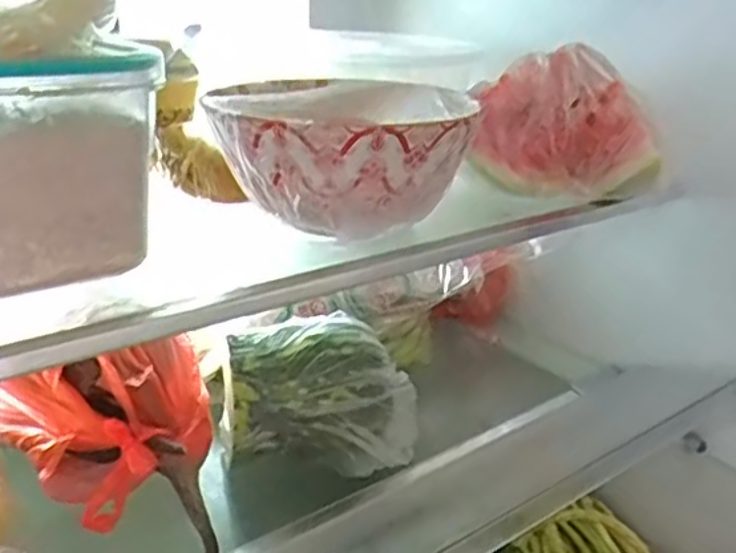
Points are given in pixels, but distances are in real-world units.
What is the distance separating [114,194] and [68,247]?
0.033 metres

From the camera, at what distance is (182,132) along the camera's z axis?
0.538 metres

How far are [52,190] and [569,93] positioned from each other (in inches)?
12.83

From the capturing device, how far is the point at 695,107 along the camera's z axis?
61.9 cm

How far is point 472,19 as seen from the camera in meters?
0.857

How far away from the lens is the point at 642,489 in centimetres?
66.6

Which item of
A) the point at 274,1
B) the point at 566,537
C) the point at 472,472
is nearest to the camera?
the point at 472,472

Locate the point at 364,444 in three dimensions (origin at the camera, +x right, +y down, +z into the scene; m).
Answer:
(-0.002, 0.107, 0.491)

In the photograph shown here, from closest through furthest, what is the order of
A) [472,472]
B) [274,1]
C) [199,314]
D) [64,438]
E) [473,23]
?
[199,314] < [64,438] < [472,472] < [274,1] < [473,23]

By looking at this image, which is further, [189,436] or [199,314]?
[189,436]

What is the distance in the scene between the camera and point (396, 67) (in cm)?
57.2

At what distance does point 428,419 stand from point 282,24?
412mm

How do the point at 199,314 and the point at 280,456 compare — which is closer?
the point at 199,314

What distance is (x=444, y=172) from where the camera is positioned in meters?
0.429

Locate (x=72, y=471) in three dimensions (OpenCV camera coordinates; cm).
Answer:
(-17.2, 11.3, 44.7)

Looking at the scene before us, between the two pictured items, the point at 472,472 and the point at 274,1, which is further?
the point at 274,1

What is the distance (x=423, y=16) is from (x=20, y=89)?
0.675 m

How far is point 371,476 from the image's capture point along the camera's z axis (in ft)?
1.683

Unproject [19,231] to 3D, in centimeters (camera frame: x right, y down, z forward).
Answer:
(-15.4, -2.0, 34.0)

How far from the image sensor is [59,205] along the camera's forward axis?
34.7 cm

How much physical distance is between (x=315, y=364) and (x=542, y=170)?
205 mm

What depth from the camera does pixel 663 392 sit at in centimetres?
65.7

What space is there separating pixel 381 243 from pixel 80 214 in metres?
0.165
